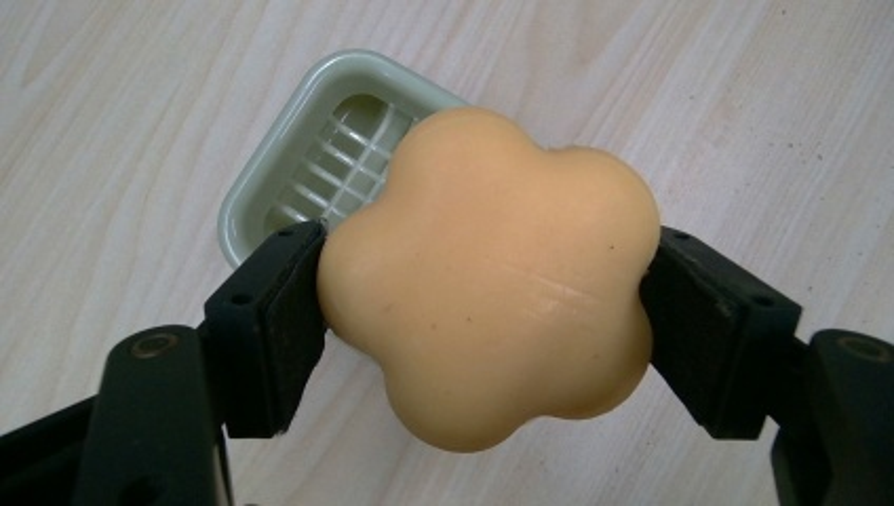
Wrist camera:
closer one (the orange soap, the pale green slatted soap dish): orange soap
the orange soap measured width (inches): 2.3
